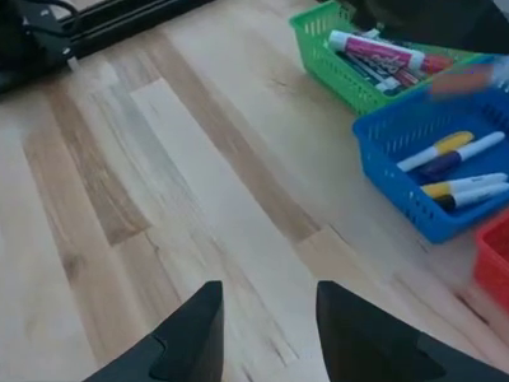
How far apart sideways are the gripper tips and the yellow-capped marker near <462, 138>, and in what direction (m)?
The arm's lateral step to align the jaws with the yellow-capped marker near <462, 138> is 0.192 m right.
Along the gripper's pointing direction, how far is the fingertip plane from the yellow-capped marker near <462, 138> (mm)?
The approach-axis offset between the TCP and the yellow-capped marker near <462, 138> is 268 mm.
